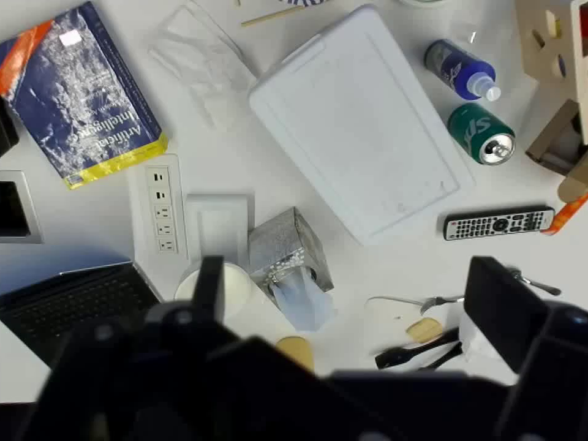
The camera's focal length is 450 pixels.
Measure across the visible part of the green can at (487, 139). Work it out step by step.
True size: about 12.2 cm
Edge pixels: (452, 112), (509, 157)
Size in pixels = sqrt((509 - 452)^2 + (157 - 112)^2) = 73 px
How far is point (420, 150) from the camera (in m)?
0.655
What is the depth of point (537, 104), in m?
0.764
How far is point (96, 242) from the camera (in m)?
0.904
